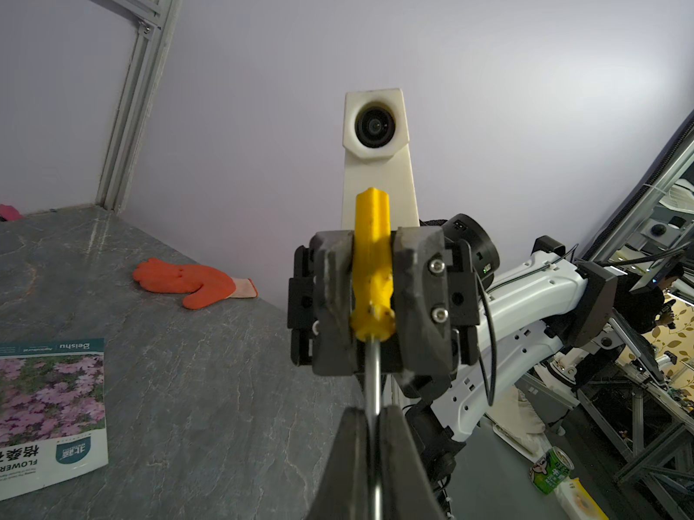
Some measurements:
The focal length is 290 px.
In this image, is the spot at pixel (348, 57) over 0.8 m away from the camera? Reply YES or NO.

NO

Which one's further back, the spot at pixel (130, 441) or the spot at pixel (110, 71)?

the spot at pixel (110, 71)

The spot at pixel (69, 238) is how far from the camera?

0.556 m

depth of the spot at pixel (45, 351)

0.381 m

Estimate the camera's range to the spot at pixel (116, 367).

0.413 m

